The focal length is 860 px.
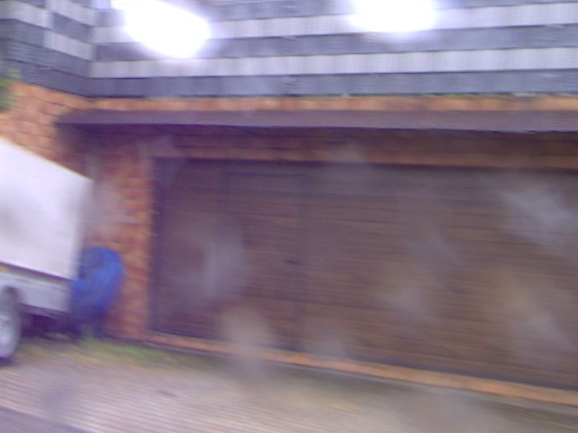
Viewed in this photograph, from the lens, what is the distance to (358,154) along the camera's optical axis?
905 cm

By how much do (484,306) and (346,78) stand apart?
2.75 meters

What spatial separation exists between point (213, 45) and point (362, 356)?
362 centimetres

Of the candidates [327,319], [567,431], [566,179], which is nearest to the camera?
[567,431]

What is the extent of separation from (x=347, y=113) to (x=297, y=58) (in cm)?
86

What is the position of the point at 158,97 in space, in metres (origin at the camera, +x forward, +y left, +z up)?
(9.98, 1.54, 1.35)

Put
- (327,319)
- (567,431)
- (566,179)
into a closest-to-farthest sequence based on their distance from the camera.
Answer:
(567,431) < (566,179) < (327,319)

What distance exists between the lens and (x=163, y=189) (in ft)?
32.8

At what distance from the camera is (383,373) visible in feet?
29.0

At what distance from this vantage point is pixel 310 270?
9491mm

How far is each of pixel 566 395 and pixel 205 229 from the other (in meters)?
3.92

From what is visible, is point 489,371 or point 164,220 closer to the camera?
point 489,371

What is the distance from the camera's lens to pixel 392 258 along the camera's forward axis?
30.3ft

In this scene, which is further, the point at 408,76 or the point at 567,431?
the point at 408,76

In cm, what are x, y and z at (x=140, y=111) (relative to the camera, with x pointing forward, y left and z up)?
(980, 171, 117)

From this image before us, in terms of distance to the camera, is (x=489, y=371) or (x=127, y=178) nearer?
(x=489, y=371)

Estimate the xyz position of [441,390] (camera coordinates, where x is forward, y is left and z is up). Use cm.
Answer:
(855, -137, -157)

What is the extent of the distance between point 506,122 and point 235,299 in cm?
344

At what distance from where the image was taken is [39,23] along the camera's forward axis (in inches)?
349

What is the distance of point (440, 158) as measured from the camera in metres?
8.81

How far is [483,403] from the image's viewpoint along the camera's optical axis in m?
8.06

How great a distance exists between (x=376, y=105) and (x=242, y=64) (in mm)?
1554

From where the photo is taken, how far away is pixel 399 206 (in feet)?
30.2
